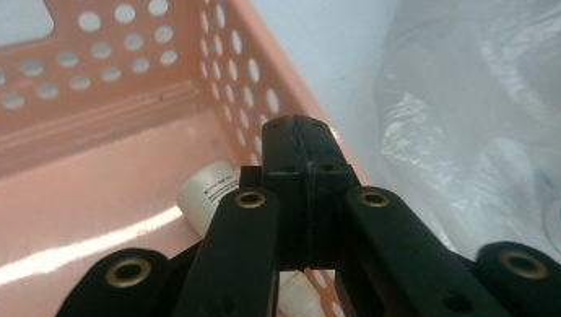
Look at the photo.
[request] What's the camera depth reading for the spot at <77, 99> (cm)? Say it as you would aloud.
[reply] eighteen centimetres
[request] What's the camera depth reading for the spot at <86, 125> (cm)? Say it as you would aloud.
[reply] eighteen centimetres
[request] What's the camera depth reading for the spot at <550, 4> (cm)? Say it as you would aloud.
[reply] twenty-nine centimetres
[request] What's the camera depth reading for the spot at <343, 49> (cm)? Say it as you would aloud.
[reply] twenty-four centimetres
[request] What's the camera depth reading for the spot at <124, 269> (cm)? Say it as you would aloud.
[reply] six centimetres
